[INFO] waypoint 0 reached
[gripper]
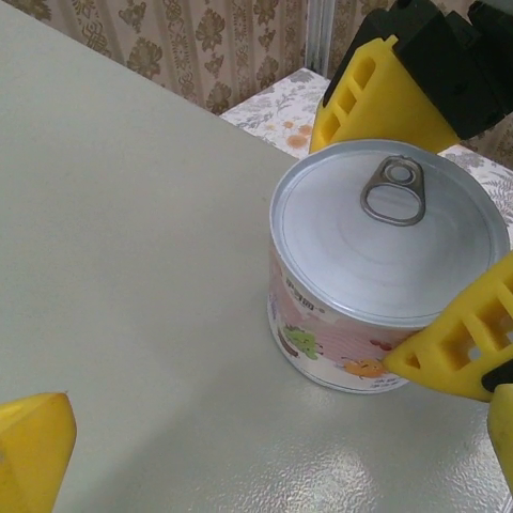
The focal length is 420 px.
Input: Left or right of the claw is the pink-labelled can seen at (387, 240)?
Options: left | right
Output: right
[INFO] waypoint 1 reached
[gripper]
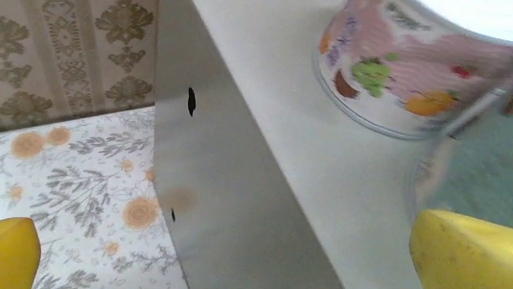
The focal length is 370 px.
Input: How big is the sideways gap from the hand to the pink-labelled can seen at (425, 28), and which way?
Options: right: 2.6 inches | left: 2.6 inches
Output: right: 2.6 inches
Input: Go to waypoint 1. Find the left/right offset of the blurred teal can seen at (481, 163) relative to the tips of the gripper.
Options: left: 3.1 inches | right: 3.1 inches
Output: right: 3.1 inches
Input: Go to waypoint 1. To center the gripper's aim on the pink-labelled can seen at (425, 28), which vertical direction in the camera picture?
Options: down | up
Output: up
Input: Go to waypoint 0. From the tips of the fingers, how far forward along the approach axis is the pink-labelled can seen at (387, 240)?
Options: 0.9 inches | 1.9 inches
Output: 1.9 inches
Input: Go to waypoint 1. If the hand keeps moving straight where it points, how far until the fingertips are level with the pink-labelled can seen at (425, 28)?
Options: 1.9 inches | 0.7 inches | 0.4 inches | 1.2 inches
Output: 1.9 inches
